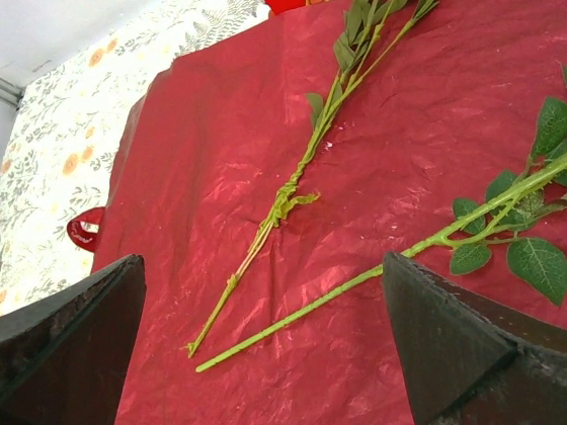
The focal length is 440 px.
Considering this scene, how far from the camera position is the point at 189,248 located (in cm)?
41.8

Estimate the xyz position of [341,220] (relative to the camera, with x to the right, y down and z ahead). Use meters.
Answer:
(0.045, 0.006, 0.342)

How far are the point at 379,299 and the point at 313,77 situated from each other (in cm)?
21.3

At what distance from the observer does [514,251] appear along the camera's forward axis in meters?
0.263

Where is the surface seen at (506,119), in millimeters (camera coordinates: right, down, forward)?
(152, -63, 303)

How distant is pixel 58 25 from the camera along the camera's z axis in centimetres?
72.2

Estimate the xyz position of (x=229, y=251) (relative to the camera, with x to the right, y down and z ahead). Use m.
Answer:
(-0.049, 0.035, 0.390)

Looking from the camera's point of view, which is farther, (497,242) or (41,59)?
(41,59)

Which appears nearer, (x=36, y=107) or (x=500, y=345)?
(x=500, y=345)

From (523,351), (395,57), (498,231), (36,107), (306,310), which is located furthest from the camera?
(36,107)

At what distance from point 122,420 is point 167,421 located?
61 millimetres

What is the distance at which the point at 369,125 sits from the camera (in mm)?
361

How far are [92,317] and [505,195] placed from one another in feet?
0.801

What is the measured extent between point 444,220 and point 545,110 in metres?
0.089

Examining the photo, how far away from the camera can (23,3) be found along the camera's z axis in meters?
0.679

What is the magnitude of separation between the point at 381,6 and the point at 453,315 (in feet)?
1.165

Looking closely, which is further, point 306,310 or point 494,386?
point 306,310

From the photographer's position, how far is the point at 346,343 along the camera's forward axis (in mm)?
306

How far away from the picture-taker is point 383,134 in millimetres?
351

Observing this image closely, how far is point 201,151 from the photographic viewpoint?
1.443 ft

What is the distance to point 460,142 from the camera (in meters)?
0.315

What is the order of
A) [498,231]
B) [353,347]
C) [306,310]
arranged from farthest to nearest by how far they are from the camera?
[306,310] > [353,347] > [498,231]

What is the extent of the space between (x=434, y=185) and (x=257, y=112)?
0.188 metres
